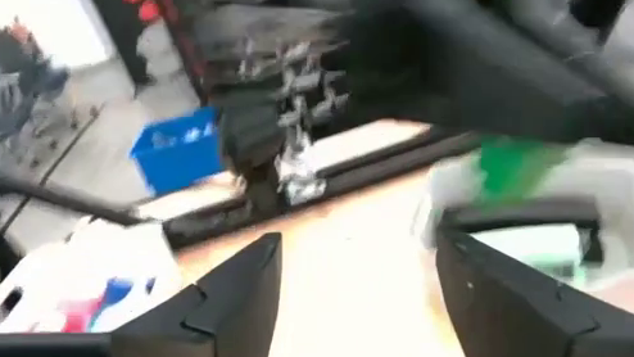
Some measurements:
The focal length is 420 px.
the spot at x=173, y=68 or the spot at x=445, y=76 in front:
the spot at x=445, y=76
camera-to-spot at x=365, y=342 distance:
39.5 centimeters
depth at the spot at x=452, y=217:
44.0 centimeters
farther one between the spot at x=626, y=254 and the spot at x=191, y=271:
the spot at x=191, y=271
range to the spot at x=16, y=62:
419.2 centimeters
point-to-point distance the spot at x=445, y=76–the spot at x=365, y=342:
33.3 centimeters
